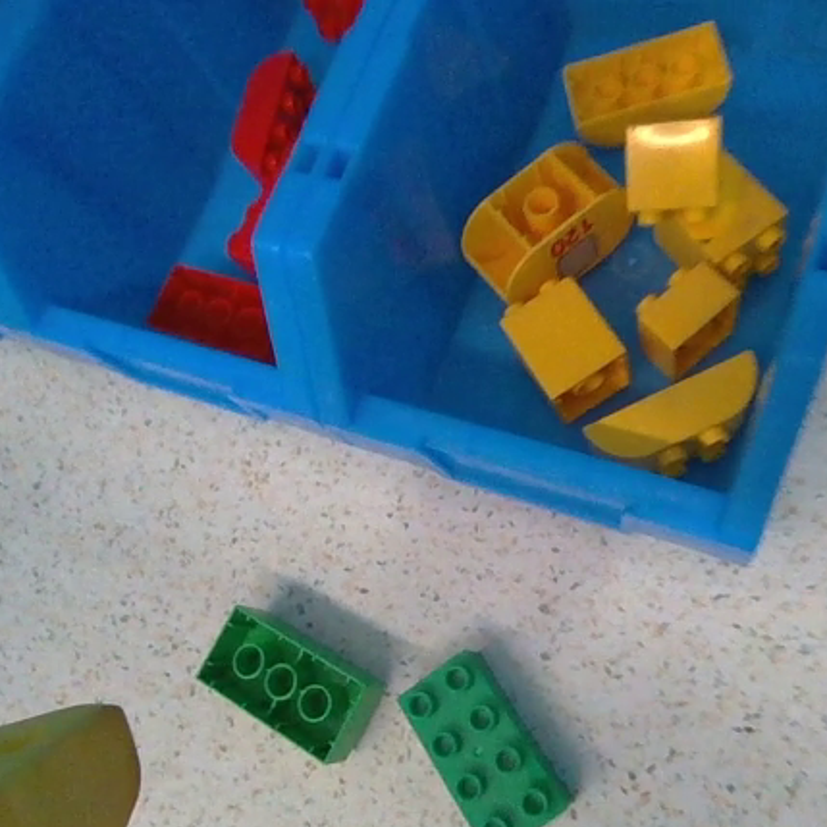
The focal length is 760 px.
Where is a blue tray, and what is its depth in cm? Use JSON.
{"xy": [513, 465], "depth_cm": 24.5}
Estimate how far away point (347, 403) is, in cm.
25.8
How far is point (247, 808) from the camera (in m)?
0.290
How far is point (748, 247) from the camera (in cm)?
27.5
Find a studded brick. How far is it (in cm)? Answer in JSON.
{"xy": [482, 750], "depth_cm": 25.9}
